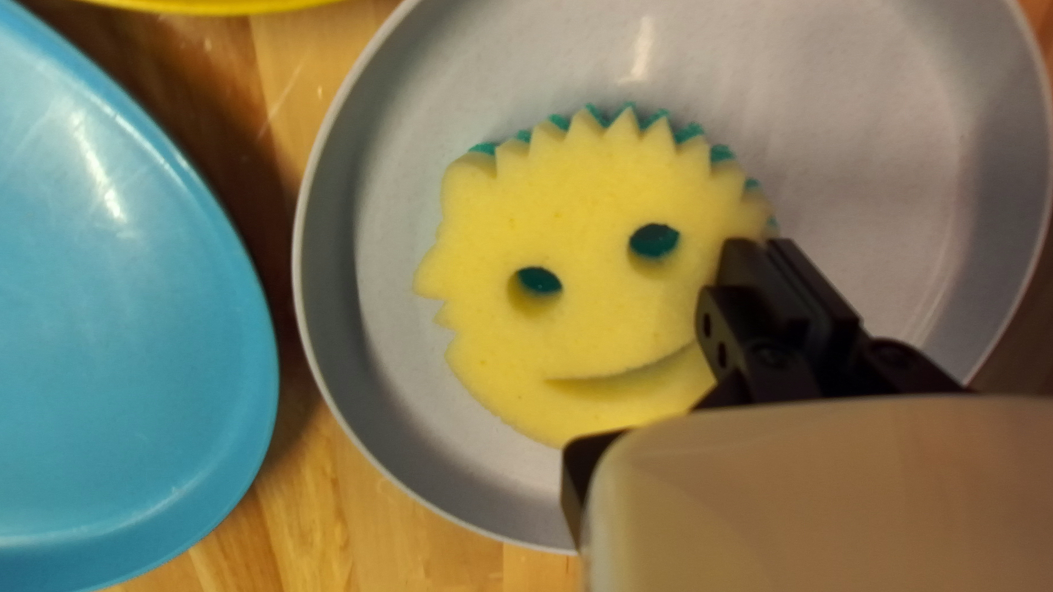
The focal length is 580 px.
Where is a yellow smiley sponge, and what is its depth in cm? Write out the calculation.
Position in the image: (593, 247)
Edge pixels: (520, 432), (639, 123)
Size in pixels = √((639 - 520)² + (432 - 123)²) = 331 px
True size ≈ 9.7 cm
Distance = focal length · true size / size in pixels = 580 · 9.7 / 331 = 17.0 cm
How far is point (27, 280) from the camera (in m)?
0.190
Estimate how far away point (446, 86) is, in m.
0.175
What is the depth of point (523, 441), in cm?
24.6
